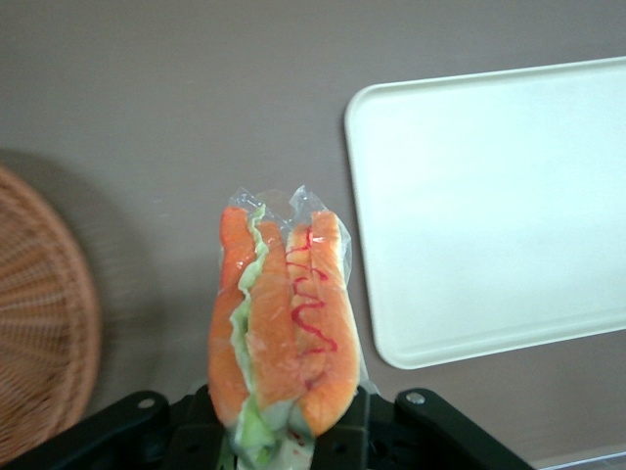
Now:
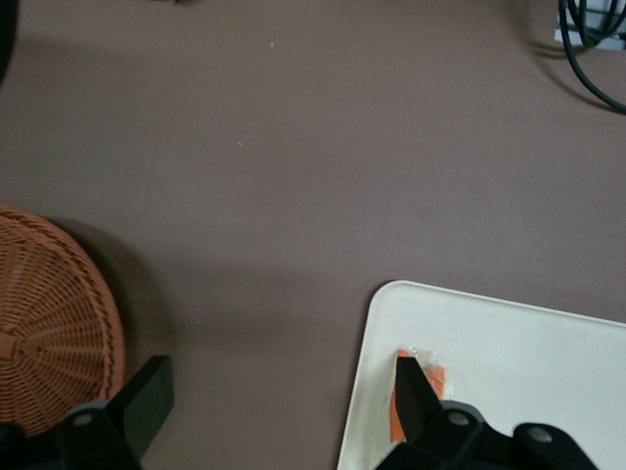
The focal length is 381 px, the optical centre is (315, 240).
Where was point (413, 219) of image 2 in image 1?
[361, 16]
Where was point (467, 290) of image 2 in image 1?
[443, 76]
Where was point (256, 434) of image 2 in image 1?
hidden
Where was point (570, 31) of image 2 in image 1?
out of view
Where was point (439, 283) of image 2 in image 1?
[413, 78]
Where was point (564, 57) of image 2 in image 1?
out of view
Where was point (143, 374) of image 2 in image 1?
on the gripper
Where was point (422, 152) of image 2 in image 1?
out of view
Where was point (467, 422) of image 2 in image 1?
on the gripper
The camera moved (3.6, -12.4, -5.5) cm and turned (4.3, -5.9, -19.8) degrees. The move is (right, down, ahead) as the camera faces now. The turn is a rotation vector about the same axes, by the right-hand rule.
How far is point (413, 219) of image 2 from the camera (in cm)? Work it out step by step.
Match in image 1: (361, 16)
Lens distortion: small
Without the rotation = (361, 16) rotated by (-4.3, 5.9, 19.8) degrees = (466, 82)
Shift in y = 82 - 219 = -137 px
Pixels from centre = 82 - 240 = -158 px
Depth = (focal length · move down - pixels from centre · move ahead) / shift = (381 · (-12.4) - (-158) · (-5.5)) / (-137) = (-4724.4 - 869) / (-137) = -5593.4 / (-137) = 40.8 cm
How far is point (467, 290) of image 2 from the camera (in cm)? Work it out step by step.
Match in image 1: (443, 76)
Lens distortion: small
Without the rotation = (443, 76) rotated by (-4.3, 5.9, 19.8) degrees = (529, 162)
Shift in y = 162 - 290 = -128 px
Pixels from centre = 162 - 240 = -78 px
Depth = (focal length · move down - pixels from centre · move ahead) / shift = (381 · (-12.4) - (-78) · (-5.5)) / (-128) = (-4724.4 - 429) / (-128) = -5153.4 / (-128) = 40.3 cm
